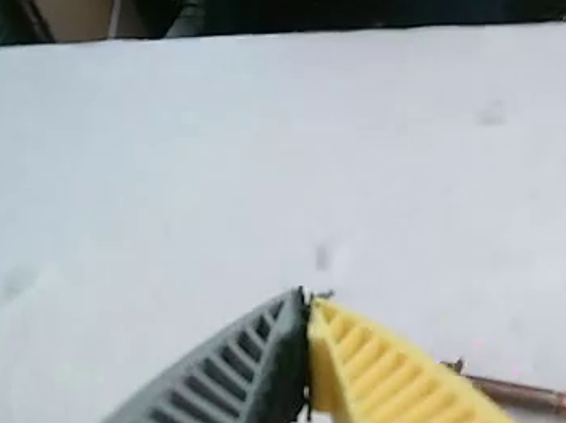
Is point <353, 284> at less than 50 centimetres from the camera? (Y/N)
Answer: Y
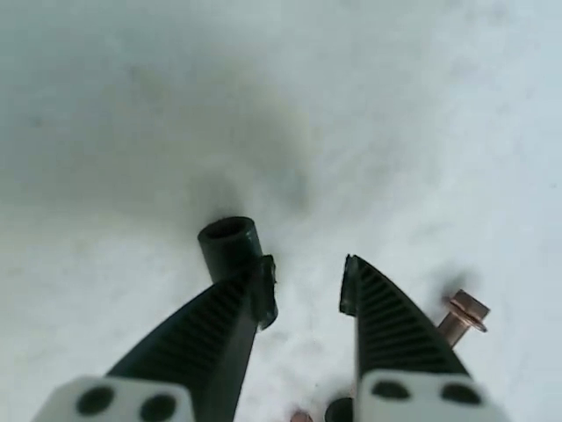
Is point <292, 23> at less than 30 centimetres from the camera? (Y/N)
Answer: Y
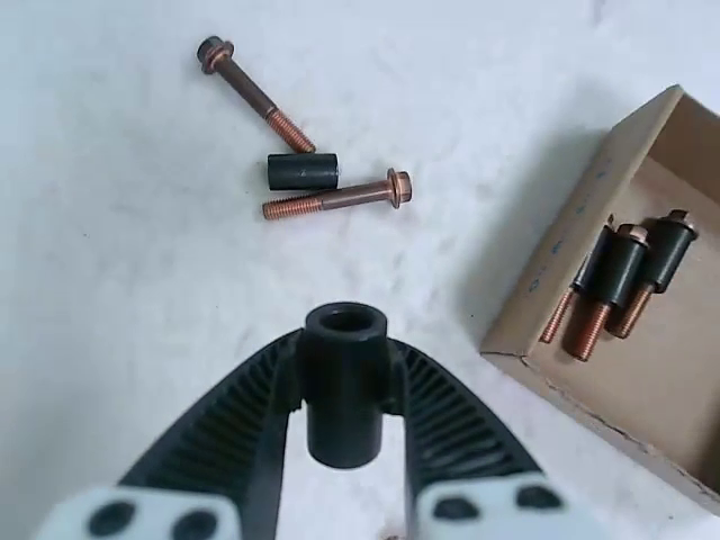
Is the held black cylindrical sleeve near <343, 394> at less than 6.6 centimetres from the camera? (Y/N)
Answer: N
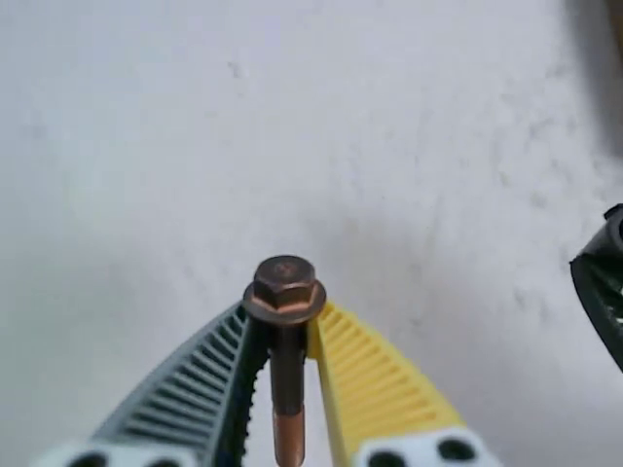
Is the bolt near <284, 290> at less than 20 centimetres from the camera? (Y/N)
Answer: Y
